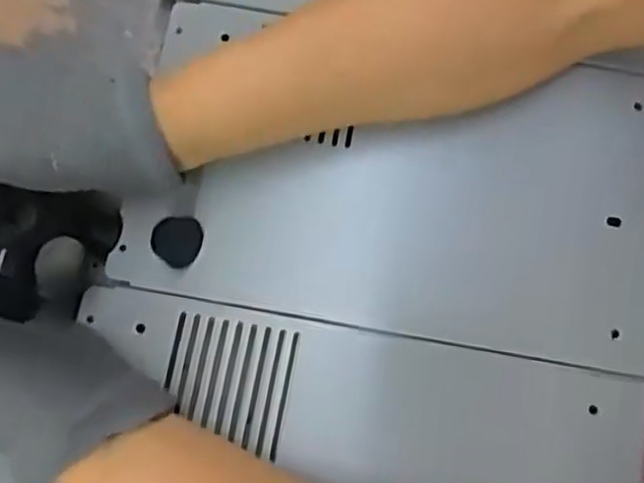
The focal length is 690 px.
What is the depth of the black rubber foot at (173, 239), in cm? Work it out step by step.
Edge pixels: (150, 242), (203, 242)
Physical span ≈ 2.5 cm
Span in the image = 203 - 150 = 53 px
Depth = focal length · physical span / span in the image = 690 · 2.5 / 53 = 32.5 cm
